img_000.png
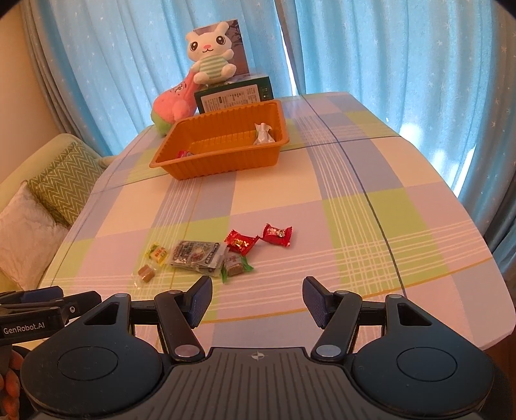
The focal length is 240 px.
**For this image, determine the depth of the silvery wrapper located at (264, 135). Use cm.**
49.4 cm

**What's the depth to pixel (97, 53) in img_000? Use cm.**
82.1 cm

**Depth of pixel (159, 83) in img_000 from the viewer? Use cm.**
88.1 cm

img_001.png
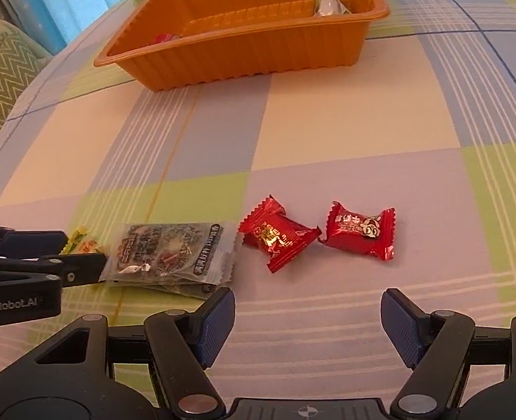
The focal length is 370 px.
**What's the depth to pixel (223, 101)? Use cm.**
32.5 cm

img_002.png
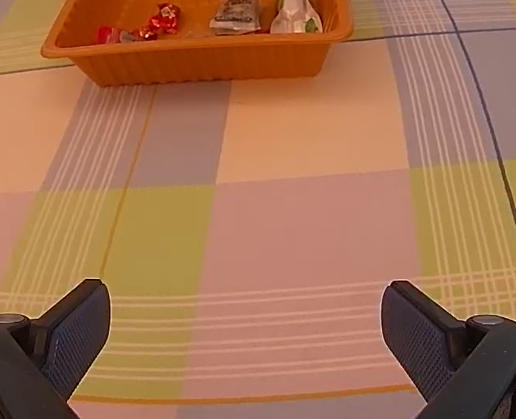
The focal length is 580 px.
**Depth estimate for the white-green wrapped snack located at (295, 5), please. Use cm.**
53.8 cm

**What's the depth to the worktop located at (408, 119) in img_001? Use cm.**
25.2 cm

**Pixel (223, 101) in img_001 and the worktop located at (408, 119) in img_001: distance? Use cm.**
16.2 cm

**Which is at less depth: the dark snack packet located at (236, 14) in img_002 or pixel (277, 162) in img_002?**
Pixel (277, 162) in img_002

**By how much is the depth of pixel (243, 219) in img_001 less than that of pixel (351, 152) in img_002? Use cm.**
22.7 cm

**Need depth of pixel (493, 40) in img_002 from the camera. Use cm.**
51.7 cm

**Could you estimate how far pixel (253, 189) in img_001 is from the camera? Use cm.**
24.8 cm

